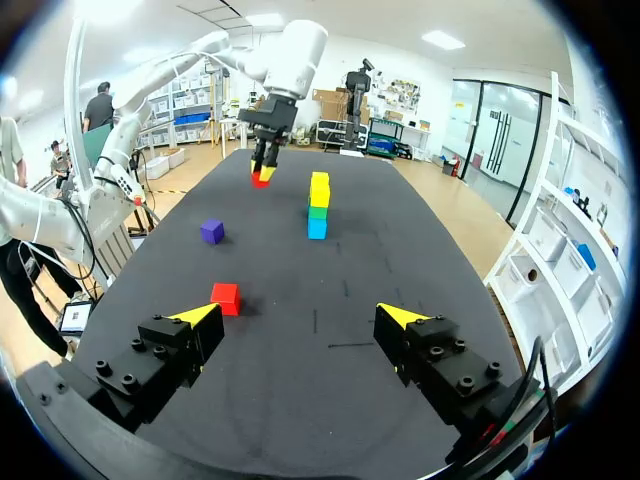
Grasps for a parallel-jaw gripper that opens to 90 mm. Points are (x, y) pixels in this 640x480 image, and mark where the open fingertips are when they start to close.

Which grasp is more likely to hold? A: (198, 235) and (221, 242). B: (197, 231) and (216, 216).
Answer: A

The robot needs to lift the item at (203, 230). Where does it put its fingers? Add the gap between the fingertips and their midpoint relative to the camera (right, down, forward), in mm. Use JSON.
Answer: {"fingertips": [[206, 245], [226, 228]], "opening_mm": 57, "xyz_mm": [-160, 6, 356]}

